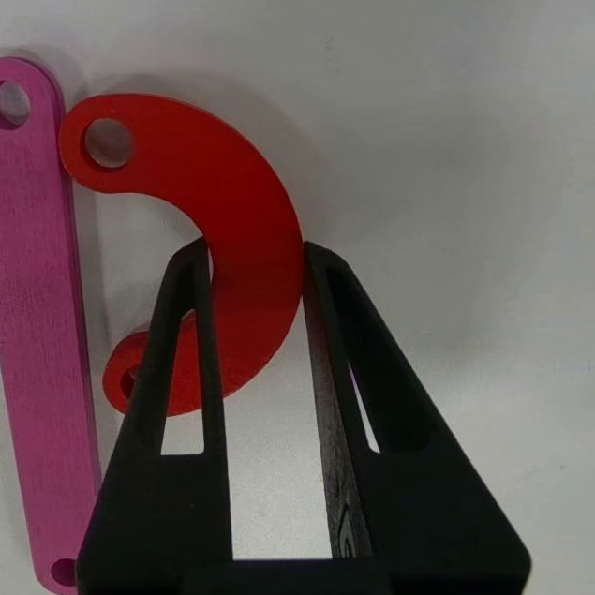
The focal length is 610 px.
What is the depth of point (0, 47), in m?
0.116
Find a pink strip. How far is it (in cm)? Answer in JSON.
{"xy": [22, 188], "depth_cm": 12.1}
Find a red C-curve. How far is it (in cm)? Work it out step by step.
Position in the image: (197, 165)
Edge pixels: (117, 94), (285, 334)
Apparent span = sqrt((285 - 117)**2 + (334 - 94)**2) = 293 px
Real span ~ 5.6 cm
Distance = focal length * real span / apparent span = 610 * 5.6 / 293 = 11.7 cm
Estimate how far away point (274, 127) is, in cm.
12.0
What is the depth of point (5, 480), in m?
0.151
